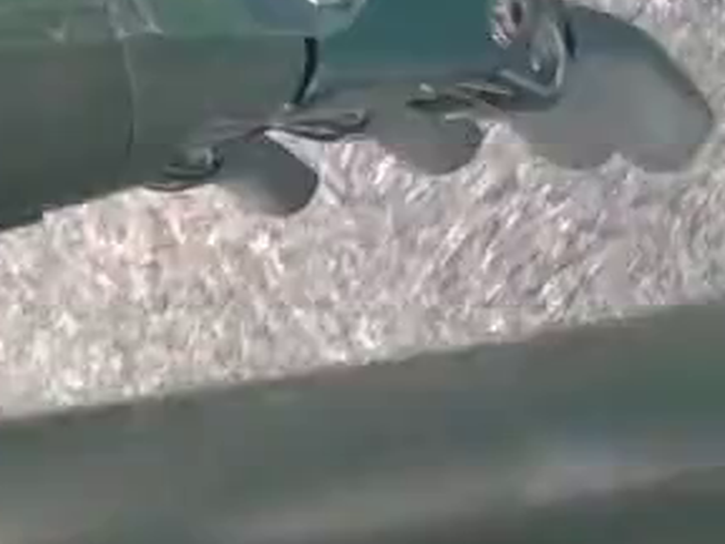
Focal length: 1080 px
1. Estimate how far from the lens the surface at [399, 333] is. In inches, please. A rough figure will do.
Maybe 27 inches.
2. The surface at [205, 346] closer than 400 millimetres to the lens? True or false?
False.
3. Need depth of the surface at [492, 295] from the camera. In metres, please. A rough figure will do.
I'd say 0.65 metres.
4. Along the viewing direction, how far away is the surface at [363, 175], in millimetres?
About 695 millimetres from the camera.
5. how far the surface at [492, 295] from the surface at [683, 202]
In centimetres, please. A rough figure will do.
Around 13 centimetres, point to point.
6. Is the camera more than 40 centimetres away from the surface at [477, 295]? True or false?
True.
